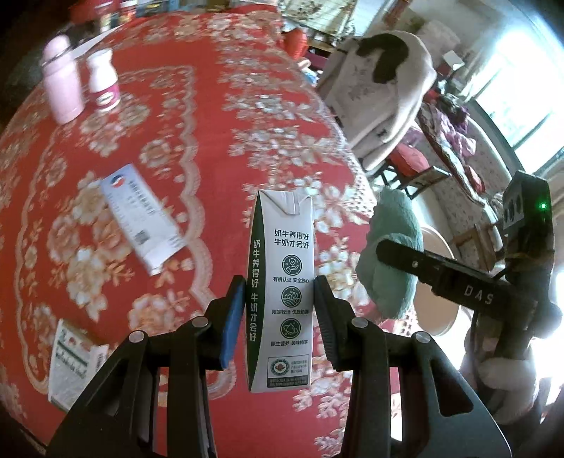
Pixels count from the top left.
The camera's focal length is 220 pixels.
Prompt: How far does the surface at column 230, row 402 lie from the point of view of this shot (centimetres)?
Response: ~15.2 centimeters.

Prompt: How far does the surface at column 135, row 218 lie from the point of view of this shot (centimetres)?
Response: ~17.7 centimeters.

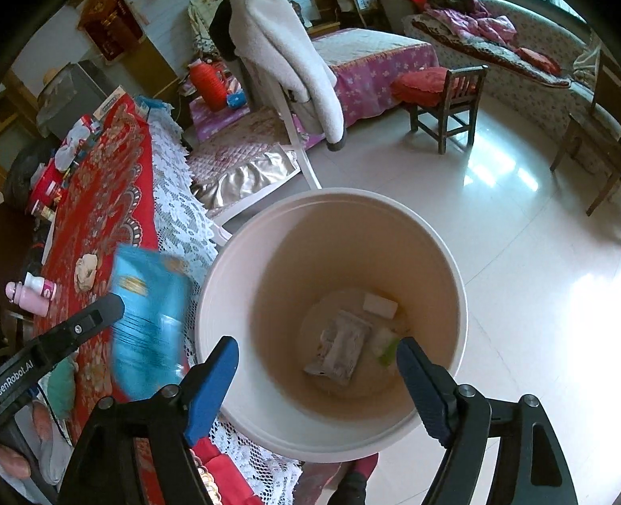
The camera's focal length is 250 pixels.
Prompt: How far does the surface at column 250, row 482 lie from the point of view of this shot (centimetres)?
Response: ~14.6 centimeters.

Prompt: How far does the surface at column 259, row 316 lie from the point of view of this shot (centimetres)?
Response: ~33.9 centimeters.

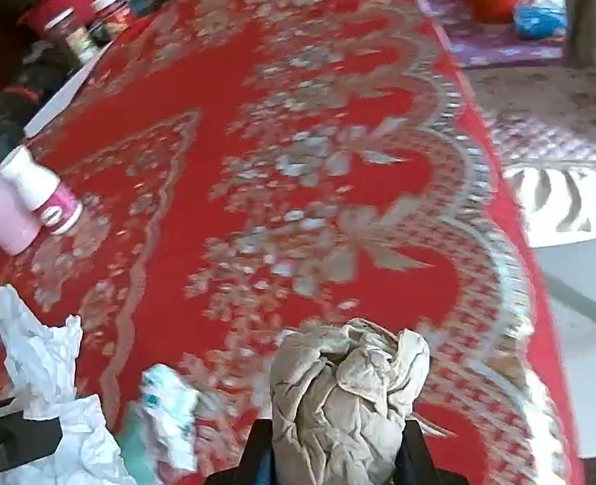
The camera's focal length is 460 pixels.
Prompt: How far does the surface at column 8, row 76 lie from the point of view of this shot (centimetres)?
Response: ~132.4 centimeters.

Prompt: How far does the surface at column 280, row 254 lie from the point of view of this shot (centimetres)?
Response: ~31.6 centimeters.

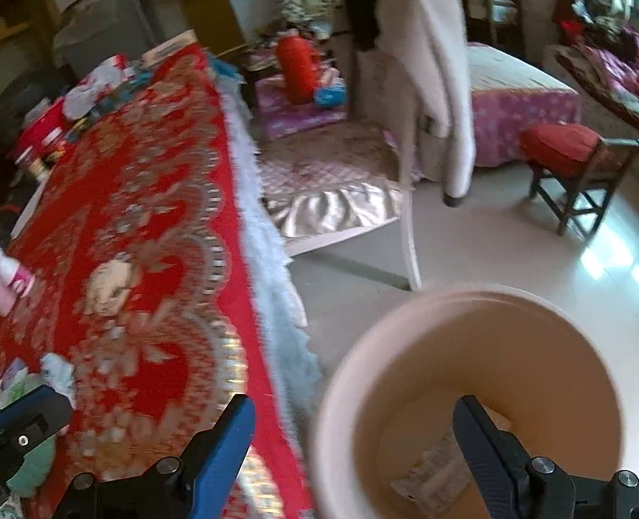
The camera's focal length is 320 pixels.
Prompt: How far does the surface at column 106, row 135 lie from the point of view of this shot (centimetres)?
Response: ~67.6 centimeters.

Prompt: How far does the surface at column 183, row 91 lie from the point of view of this shot (centimetres)?
Response: ~66.0 centimeters.

